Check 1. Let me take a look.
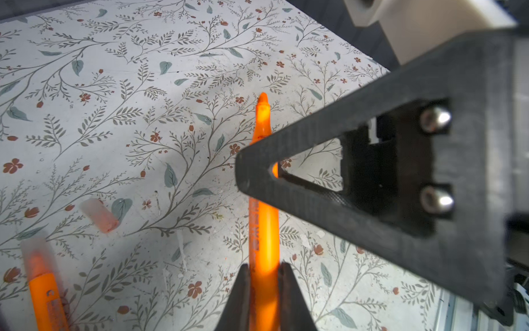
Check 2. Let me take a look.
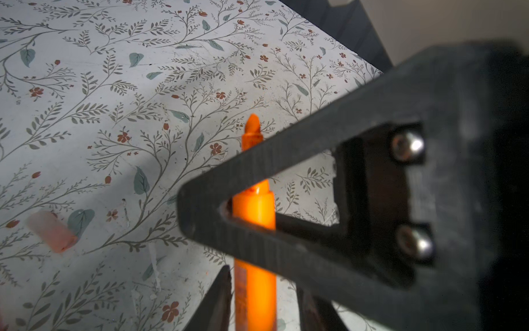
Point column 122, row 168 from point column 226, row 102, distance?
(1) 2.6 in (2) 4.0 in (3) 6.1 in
3
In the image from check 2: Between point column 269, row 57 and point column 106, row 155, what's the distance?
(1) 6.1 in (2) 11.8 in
2
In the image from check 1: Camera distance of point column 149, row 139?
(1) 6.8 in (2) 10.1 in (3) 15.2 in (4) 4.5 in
2
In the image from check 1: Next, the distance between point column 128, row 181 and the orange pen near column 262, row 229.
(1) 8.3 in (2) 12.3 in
1
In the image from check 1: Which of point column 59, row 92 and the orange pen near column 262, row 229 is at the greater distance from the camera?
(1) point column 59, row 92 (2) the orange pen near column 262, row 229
1
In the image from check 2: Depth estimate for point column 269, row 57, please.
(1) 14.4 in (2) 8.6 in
1
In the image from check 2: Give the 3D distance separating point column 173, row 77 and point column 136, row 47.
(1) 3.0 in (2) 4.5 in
1
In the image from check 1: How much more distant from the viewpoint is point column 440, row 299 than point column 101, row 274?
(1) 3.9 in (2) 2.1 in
2
